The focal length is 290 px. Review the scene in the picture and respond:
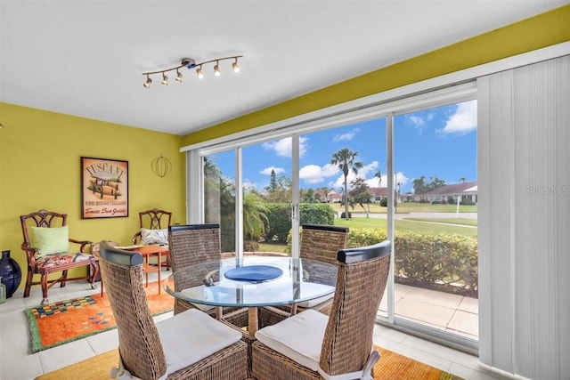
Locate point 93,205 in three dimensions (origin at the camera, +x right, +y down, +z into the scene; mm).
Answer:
(-2945, 232, 4383)

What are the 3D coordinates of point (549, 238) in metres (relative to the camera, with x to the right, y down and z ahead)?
(1.71, 0.32, 1.84)

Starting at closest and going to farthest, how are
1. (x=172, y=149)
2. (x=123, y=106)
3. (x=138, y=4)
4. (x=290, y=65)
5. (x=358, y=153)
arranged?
1. (x=138, y=4)
2. (x=290, y=65)
3. (x=358, y=153)
4. (x=123, y=106)
5. (x=172, y=149)

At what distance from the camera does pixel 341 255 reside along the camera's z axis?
1190mm

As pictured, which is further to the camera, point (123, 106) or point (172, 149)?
point (172, 149)

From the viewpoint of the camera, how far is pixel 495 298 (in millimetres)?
2039

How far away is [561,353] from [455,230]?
0.99 m

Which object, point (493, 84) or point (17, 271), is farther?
point (17, 271)

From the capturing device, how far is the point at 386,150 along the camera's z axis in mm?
2816

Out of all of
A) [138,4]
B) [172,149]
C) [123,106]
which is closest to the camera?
[138,4]

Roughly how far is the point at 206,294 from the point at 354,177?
2075mm

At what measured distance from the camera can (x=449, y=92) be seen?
2303 mm

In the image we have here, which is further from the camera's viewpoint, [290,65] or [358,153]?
[358,153]

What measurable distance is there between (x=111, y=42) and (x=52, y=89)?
1577 mm

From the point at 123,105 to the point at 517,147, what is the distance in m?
4.21

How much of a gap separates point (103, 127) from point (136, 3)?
131 inches

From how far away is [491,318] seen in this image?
81.0 inches

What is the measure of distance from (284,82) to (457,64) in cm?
158

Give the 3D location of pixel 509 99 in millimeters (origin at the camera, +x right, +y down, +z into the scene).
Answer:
(1568, -633, 1991)

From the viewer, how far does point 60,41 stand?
221 cm

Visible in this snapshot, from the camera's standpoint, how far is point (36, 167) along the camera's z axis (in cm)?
390

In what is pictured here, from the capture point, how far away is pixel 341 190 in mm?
3271

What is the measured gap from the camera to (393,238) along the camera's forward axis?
9.00 feet
